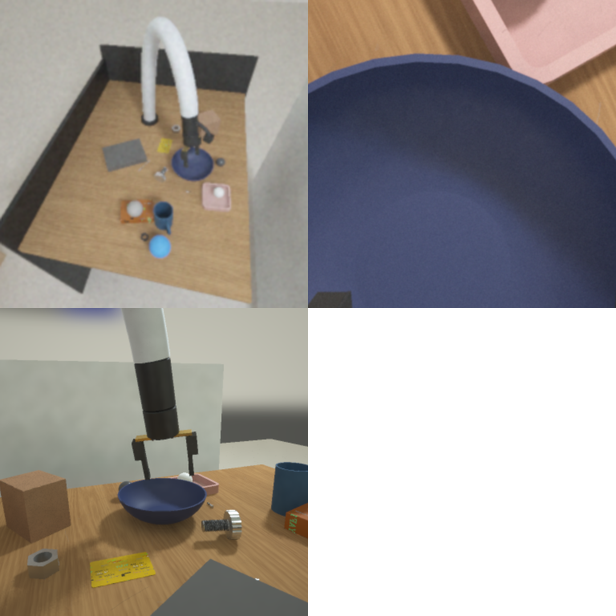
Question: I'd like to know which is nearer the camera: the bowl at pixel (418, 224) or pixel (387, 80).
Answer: pixel (387, 80)

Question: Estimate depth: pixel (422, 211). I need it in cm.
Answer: 21.0

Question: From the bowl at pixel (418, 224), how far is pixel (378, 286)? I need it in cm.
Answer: 3.3

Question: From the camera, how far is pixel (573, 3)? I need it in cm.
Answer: 21.8

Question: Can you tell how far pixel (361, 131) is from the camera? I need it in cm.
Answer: 19.3

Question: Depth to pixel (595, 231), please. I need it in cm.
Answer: 19.3

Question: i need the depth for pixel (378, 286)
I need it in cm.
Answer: 20.8

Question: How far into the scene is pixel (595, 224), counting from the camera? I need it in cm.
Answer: 19.2

